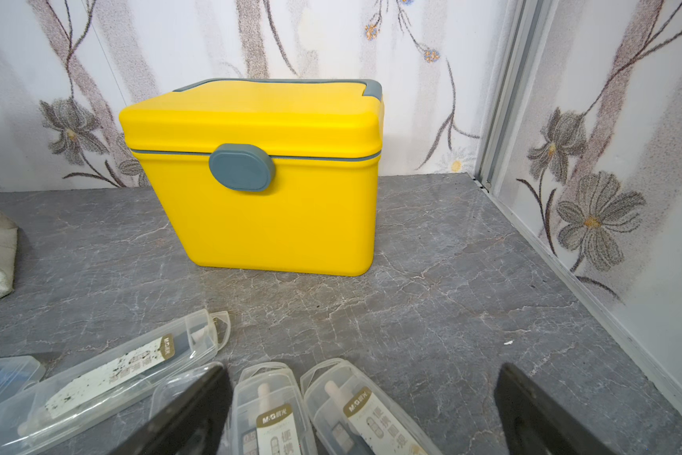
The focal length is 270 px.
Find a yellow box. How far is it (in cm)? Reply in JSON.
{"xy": [258, 155], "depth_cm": 19.5}
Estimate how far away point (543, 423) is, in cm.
7.1
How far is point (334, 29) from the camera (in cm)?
37.8
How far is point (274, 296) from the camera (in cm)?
26.1
